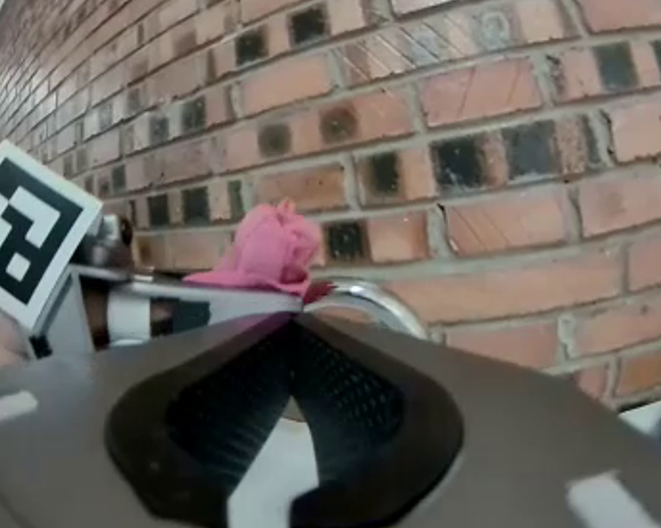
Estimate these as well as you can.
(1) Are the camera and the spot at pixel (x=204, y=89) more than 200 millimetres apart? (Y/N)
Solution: Y
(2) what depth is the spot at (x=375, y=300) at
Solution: 213 millimetres
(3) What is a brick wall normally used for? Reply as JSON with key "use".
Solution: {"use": "enclosing or dividing a space"}
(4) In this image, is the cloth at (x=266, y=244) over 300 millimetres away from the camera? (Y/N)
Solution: N
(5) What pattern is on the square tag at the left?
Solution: It has a blocky black and white pattern, like a printed marker.
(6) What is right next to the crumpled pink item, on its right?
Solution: A curved shiny metal piece
